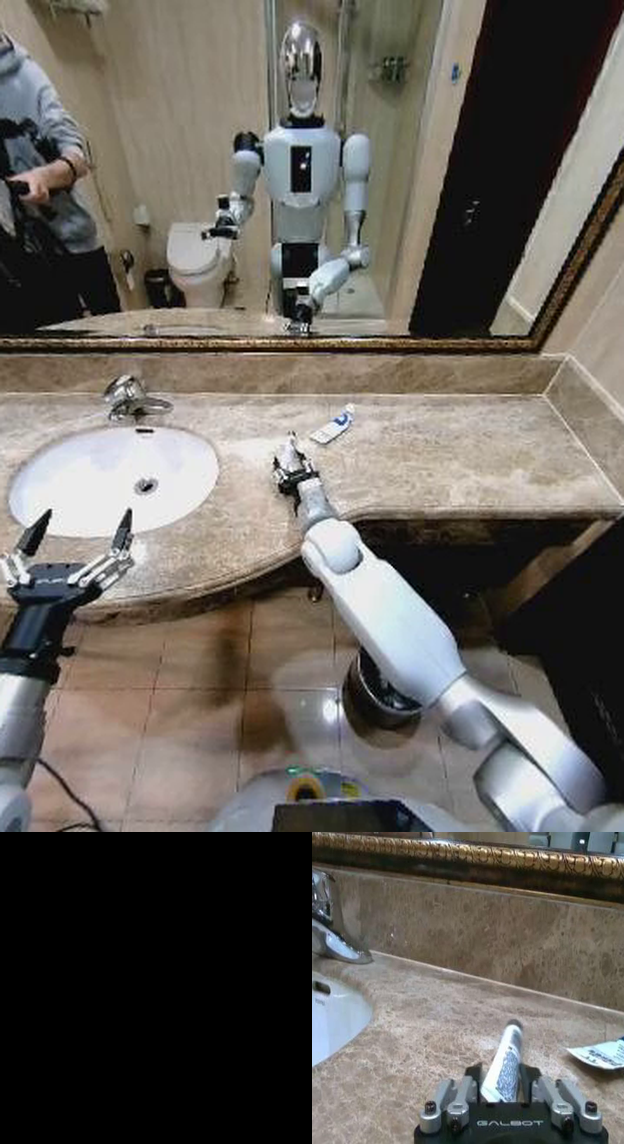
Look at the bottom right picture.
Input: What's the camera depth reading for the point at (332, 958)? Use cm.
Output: 49.4 centimetres
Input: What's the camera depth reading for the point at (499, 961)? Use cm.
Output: 44.7 centimetres
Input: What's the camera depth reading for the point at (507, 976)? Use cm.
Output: 44.7 centimetres
